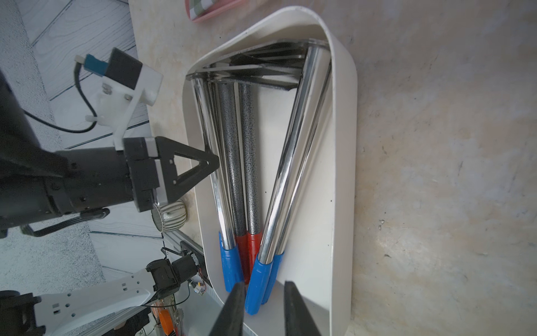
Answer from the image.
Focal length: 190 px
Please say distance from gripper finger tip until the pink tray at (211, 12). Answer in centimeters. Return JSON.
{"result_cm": 38.4}
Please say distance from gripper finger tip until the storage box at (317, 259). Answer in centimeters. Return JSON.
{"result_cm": 19.9}
